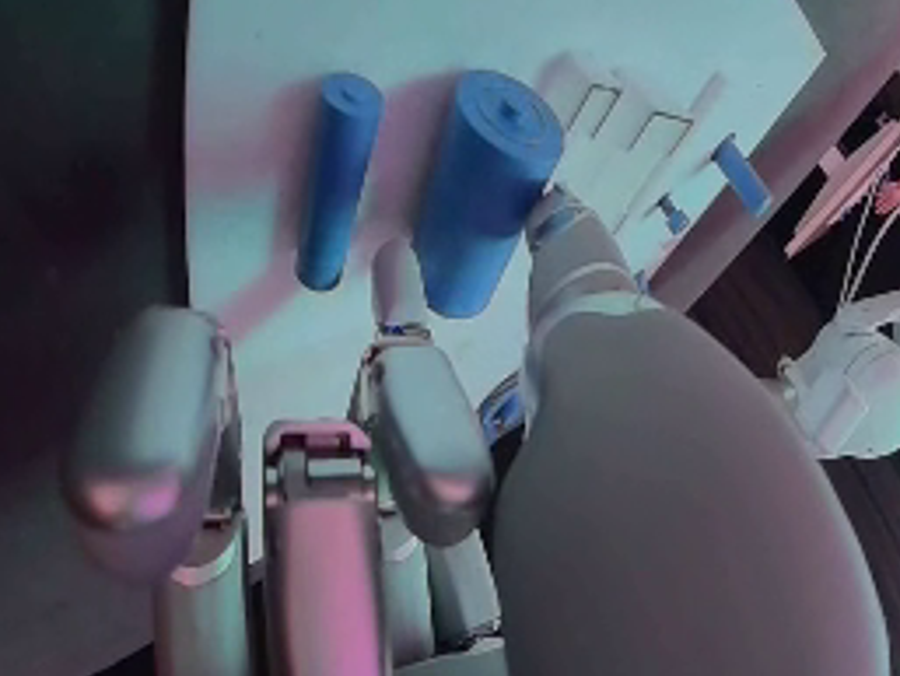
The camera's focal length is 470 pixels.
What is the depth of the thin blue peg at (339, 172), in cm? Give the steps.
Physical size ~ 4.7 cm
Opposite edges: (322, 287), (354, 76)
Size in the image = sqrt((354 - 322)**2 + (287 - 76)**2) = 213 px
Depth = focal length * physical size / size in the image = 470 * 4.7 / 213 = 10.4 cm
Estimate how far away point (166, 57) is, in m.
0.070
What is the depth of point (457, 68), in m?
0.116
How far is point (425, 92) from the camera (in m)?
0.116
